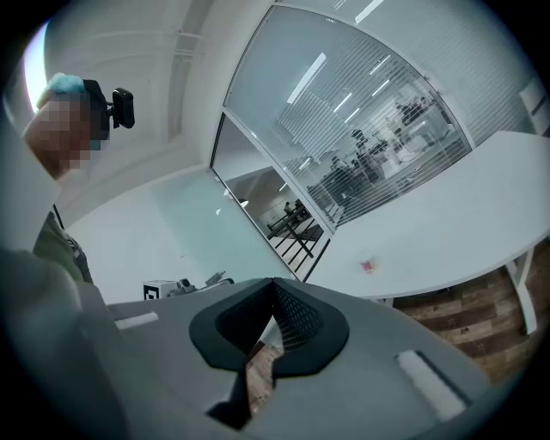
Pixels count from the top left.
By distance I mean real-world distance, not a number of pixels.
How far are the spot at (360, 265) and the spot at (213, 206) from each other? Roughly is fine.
~162 cm.
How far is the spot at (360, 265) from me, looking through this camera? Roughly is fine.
~42 cm.
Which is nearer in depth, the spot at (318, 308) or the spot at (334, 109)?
The spot at (318, 308).
